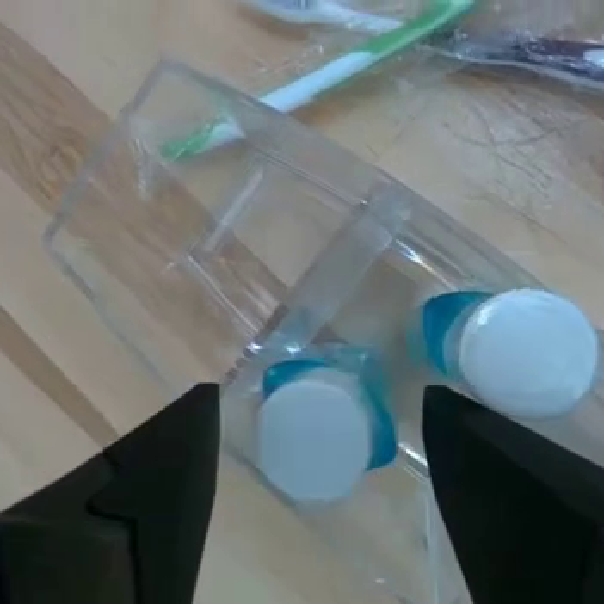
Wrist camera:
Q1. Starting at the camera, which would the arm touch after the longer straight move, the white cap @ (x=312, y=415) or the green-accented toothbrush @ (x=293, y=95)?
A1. the green-accented toothbrush

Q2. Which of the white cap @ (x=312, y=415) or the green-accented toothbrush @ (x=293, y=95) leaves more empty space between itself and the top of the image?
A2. the white cap

